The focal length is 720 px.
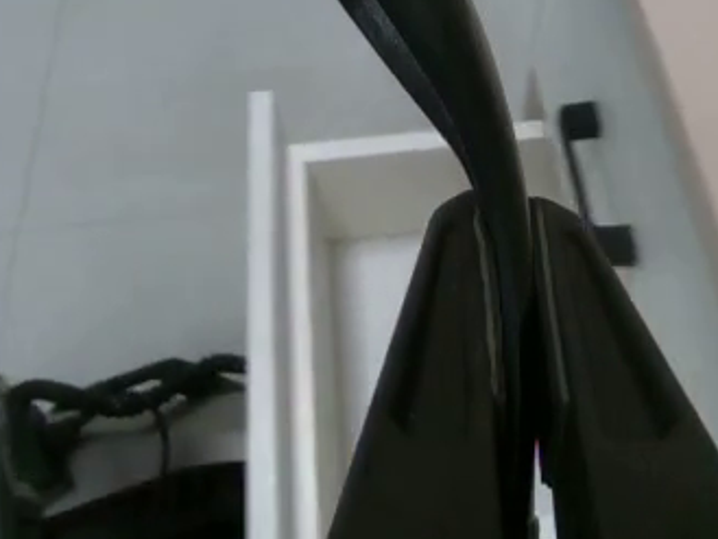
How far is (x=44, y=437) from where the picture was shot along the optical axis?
0.839 m

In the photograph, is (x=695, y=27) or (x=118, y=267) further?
(x=118, y=267)

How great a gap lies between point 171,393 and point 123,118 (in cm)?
63.8

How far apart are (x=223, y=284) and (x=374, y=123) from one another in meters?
0.359

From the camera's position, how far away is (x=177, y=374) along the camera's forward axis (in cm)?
88.7

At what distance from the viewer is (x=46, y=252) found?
1223 millimetres

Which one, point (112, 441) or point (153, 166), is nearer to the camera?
point (112, 441)

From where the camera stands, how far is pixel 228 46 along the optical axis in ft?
4.384

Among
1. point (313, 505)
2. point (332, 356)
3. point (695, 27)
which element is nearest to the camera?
point (695, 27)

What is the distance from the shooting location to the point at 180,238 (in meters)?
1.193

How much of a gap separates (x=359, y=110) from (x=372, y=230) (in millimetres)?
581

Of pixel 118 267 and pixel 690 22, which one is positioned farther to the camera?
pixel 118 267

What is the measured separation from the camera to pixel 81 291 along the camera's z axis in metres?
1.182

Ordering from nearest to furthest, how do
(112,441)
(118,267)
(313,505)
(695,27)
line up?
1. (695,27)
2. (313,505)
3. (112,441)
4. (118,267)

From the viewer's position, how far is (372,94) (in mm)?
1216

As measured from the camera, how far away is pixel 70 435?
0.850 metres

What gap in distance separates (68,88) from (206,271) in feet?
1.601

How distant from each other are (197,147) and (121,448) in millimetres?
579

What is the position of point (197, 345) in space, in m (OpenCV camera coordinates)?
(-0.234, 0.113, 1.112)

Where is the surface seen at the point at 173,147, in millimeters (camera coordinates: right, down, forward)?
(-311, -211, 1269)

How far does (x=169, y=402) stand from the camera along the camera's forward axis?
2.858 feet

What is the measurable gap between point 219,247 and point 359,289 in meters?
0.540

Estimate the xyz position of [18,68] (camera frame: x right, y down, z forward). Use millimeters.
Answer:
(-625, -376, 1405)
